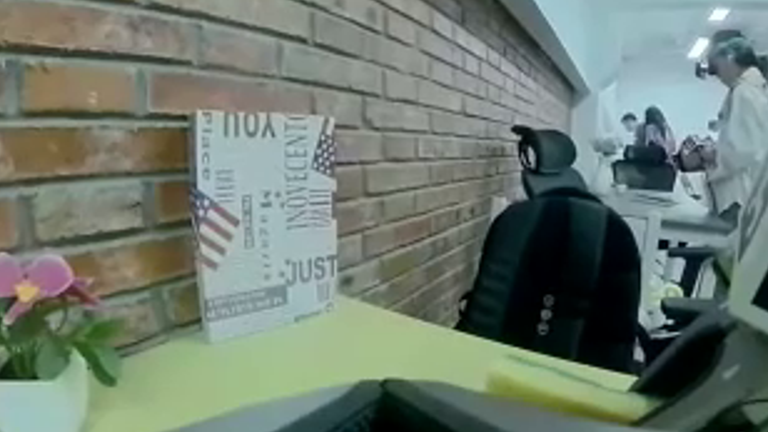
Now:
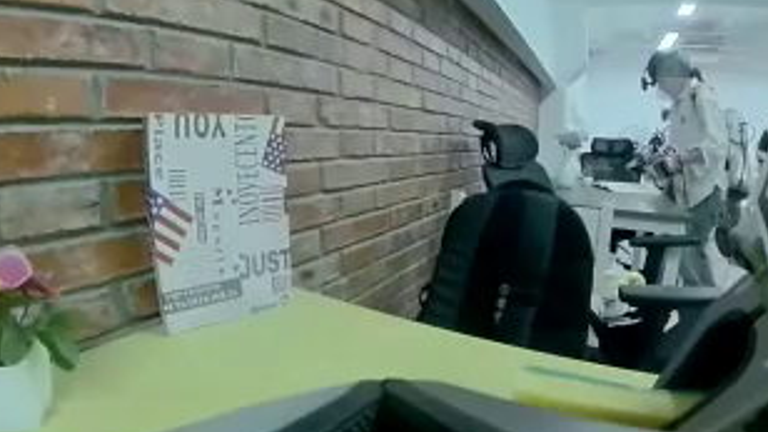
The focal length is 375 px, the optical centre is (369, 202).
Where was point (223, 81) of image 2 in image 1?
[270, 79]
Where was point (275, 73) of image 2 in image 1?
[322, 73]
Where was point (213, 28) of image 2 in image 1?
[260, 24]
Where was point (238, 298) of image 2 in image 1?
[282, 306]
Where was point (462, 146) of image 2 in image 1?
[500, 151]
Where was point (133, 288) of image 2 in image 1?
[174, 293]
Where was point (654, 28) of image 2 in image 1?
[686, 34]
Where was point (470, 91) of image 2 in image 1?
[508, 95]
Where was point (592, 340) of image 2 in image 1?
[638, 354]
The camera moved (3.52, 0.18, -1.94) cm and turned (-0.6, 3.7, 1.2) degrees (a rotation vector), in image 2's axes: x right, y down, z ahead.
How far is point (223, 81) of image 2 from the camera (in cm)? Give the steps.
Same point in image 1: (270, 79)
Lens distortion: too large to triangulate
Depth by eye ≈ 47.8 cm
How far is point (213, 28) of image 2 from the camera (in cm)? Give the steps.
Same point in image 1: (260, 24)
Lens distortion: too large to triangulate
Depth by eye ≈ 45.4 cm
